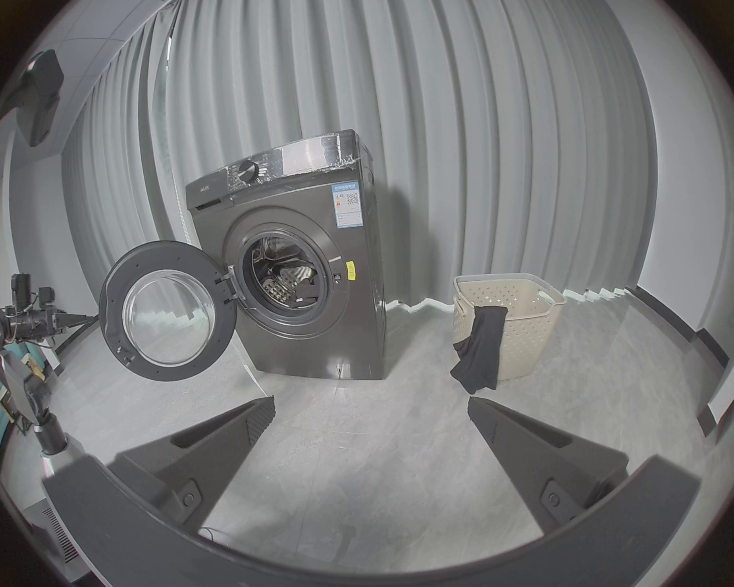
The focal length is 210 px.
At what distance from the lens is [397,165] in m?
0.895

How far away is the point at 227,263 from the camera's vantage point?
621 mm

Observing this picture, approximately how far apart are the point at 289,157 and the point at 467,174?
2.881ft

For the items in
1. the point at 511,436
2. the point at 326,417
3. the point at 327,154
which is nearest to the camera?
the point at 511,436

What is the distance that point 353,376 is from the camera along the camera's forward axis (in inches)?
30.62

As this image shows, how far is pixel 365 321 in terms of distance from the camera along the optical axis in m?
0.643

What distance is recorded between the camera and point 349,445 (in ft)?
1.851

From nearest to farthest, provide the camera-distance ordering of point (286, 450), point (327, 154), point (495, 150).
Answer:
point (327, 154) → point (286, 450) → point (495, 150)

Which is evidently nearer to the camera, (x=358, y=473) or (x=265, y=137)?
(x=358, y=473)

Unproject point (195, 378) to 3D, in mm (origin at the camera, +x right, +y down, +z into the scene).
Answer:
(-896, 446, 838)

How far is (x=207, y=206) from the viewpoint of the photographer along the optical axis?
0.519m

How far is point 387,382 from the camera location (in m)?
0.782

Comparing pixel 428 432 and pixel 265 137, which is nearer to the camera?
pixel 428 432

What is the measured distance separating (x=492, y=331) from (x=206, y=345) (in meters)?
0.912

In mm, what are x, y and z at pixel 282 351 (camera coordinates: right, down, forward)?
(-331, 226, 763)

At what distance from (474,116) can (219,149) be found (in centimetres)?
134.5

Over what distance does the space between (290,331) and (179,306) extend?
38.3 centimetres

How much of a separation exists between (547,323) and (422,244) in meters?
0.705

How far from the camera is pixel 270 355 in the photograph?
0.791m

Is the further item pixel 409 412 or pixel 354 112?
pixel 354 112

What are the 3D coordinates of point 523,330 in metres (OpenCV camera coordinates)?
(0.515, 0.121, 0.577)

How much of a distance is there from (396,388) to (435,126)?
119.3 cm

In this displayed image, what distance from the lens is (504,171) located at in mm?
853
